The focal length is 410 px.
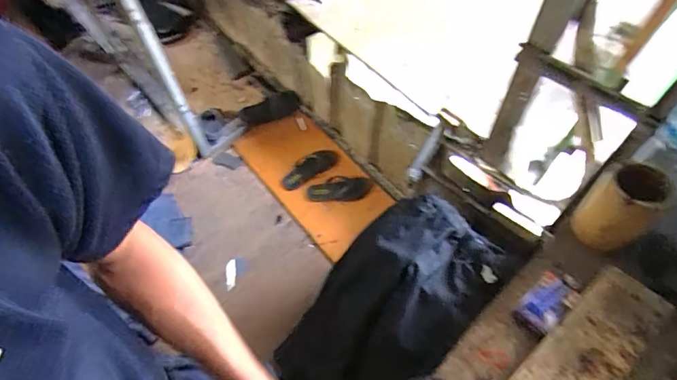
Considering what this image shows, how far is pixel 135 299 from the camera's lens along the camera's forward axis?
402 millimetres

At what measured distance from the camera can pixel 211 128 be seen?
2051mm

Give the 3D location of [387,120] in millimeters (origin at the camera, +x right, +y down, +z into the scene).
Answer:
(188, -265, 1555)

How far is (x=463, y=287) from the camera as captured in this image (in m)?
1.039

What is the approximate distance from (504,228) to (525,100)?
15.95 inches

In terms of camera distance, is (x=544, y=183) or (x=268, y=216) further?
(x=268, y=216)

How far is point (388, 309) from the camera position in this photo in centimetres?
111.6

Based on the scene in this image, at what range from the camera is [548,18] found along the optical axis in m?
0.833

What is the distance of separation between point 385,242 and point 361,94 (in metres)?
0.710

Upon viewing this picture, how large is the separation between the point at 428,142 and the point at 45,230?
4.291 feet

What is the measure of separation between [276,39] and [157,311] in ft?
5.886

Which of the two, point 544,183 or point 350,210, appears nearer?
point 544,183

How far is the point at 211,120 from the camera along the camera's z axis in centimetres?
205.8

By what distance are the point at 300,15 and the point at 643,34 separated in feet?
4.192

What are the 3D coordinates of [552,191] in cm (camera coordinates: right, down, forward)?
(60.0, 0.5, 114.8)

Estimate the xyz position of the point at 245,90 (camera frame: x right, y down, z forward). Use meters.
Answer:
(-0.524, -0.562, 2.307)

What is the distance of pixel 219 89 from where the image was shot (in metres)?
2.427

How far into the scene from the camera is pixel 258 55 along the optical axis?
2.210 metres

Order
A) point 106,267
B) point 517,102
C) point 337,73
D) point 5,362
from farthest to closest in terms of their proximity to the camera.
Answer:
point 337,73, point 517,102, point 106,267, point 5,362

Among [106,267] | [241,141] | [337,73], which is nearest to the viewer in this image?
[106,267]

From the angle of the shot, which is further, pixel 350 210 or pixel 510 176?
pixel 350 210

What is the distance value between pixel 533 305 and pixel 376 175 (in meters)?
1.209

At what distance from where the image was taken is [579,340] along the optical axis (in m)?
0.577
